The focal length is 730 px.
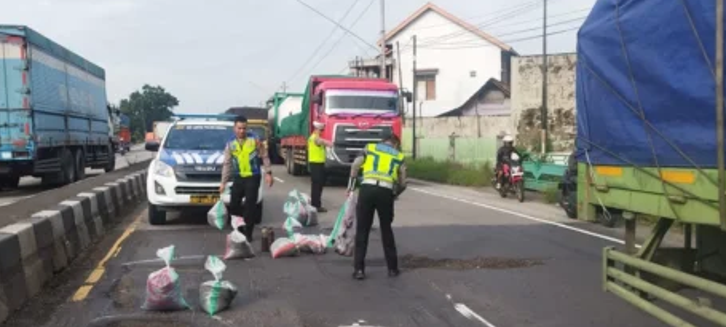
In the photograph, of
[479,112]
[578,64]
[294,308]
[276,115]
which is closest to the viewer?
[578,64]

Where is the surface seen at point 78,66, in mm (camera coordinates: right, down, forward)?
(-8594, -2951, 21601)

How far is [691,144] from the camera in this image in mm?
3755

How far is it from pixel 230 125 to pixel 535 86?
73.5 ft

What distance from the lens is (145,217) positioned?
13198 mm

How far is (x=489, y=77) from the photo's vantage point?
57.8 meters

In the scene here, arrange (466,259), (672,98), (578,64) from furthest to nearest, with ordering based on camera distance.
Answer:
1. (466,259)
2. (578,64)
3. (672,98)

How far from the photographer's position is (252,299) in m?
6.50

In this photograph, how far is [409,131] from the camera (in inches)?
1648

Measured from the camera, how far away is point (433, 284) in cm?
728

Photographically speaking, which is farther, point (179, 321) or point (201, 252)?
point (201, 252)

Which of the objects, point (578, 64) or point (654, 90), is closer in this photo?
point (654, 90)

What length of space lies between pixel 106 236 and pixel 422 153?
1035 inches

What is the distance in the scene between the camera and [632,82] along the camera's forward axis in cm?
419

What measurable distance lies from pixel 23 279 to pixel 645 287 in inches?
200

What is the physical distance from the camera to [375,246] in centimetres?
980

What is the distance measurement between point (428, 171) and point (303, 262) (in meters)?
18.0

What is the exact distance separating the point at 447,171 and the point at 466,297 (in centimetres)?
1822

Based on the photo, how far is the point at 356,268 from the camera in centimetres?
754

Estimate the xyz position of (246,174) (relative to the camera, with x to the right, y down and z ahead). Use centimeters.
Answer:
(-153, 15, 949)

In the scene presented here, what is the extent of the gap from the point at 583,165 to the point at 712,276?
40.4 inches

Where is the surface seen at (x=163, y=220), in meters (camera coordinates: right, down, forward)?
(-3.28, 0.94, 11.76)

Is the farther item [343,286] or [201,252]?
[201,252]
